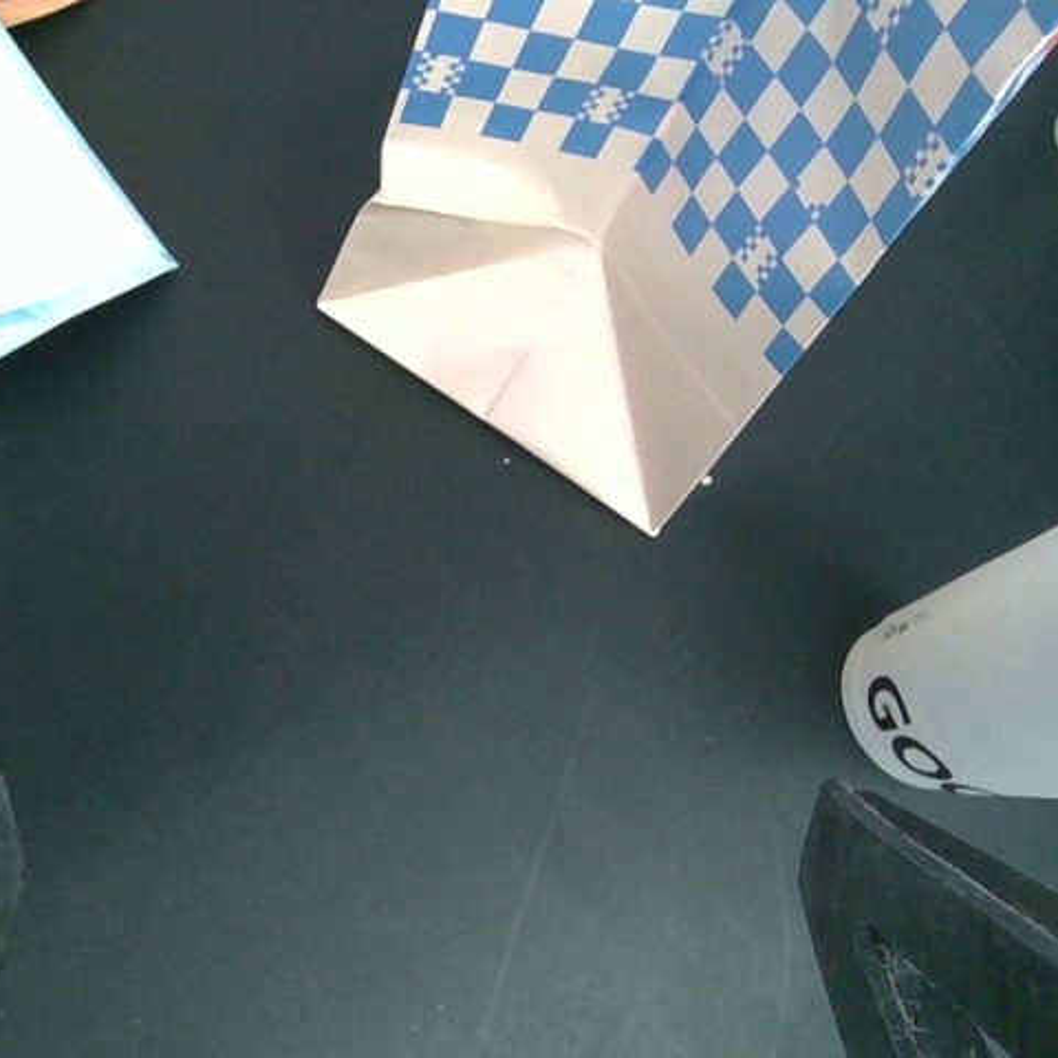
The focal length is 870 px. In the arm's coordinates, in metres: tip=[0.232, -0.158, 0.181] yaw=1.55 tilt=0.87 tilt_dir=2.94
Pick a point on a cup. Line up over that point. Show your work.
Cup: at (975, 693)
Where the gripper would land: (294, 873)
Offset right in the image: about 0.186 m
Offset up in the image: about 0.049 m
Image right, in the arm's axes = (cos(yaw), sin(yaw)) = (cos(1.55), sin(1.55)) = (0.021, 1.000)
Image up, in the arm's axes = (-sin(yaw), cos(yaw)) = (-1.000, 0.021)
Move = offset right * image right + offset up * image up = 0.186 * (0.021, 1.000) + 0.049 * (-1.000, 0.021) = (-0.045, 0.187) m
Goal = tip + move = (0.232, -0.158) + (-0.045, 0.187) = (0.187, 0.029) m
Length of the move = sqrt((-0.045)^2 + 0.187^2) = 0.192 m
Lined up already (within 0.02 m)? 0.192 >= 0.02, so no
